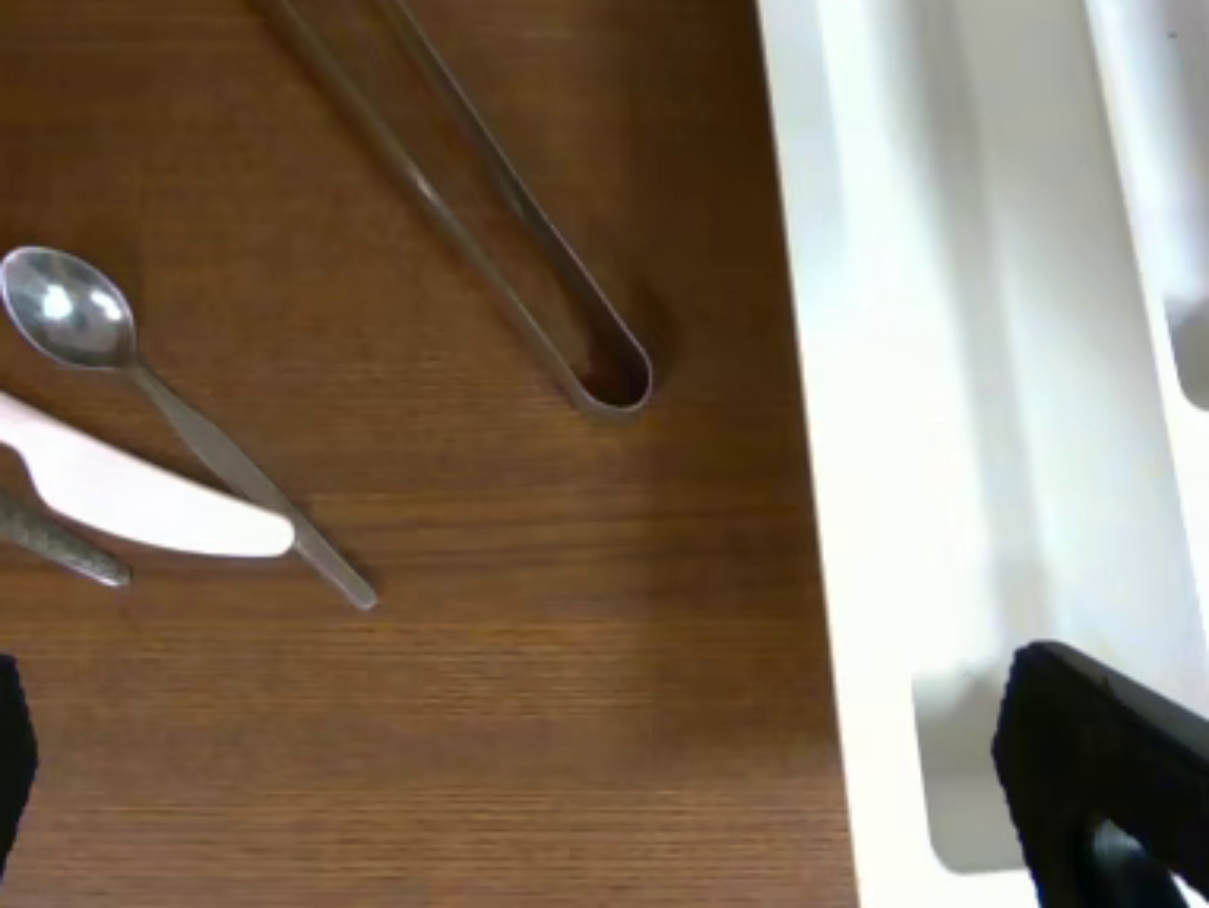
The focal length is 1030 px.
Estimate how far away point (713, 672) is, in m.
0.283
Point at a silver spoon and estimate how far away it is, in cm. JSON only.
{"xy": [64, 302], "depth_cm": 28.2}
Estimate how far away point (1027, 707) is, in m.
0.092
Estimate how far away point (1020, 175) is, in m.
0.302
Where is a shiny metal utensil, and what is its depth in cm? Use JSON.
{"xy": [606, 390], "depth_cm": 29.9}
